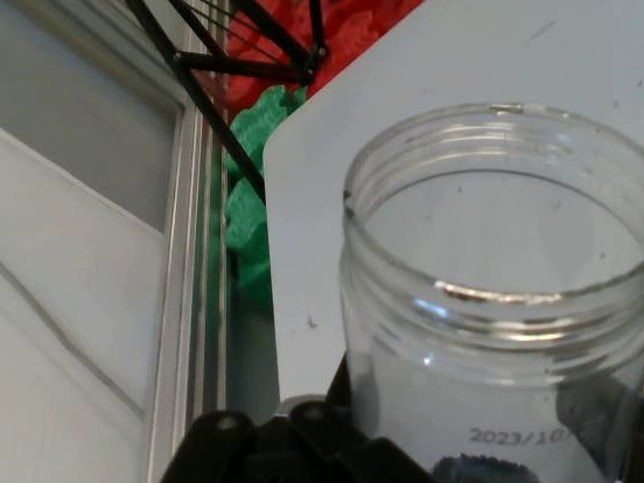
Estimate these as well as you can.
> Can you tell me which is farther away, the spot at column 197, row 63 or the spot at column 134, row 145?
That's the spot at column 134, row 145.
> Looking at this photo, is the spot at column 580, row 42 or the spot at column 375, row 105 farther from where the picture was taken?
My answer is the spot at column 375, row 105.
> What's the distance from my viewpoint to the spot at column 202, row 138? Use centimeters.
It's about 93.8 centimeters away.
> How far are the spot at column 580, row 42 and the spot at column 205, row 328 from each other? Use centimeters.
Just about 42.3 centimeters.
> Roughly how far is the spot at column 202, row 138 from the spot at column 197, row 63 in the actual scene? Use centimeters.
My estimate is 21.9 centimeters.
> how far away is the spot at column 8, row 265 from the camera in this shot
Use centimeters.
Depth: 65.0 centimeters.
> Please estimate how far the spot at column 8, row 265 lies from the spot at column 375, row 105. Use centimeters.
About 36.3 centimeters apart.
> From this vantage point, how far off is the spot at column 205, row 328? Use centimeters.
Looks like 70.0 centimeters.
